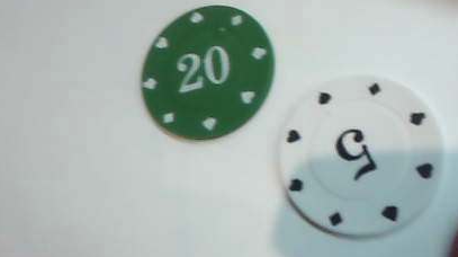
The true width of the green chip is 38 millimeters.
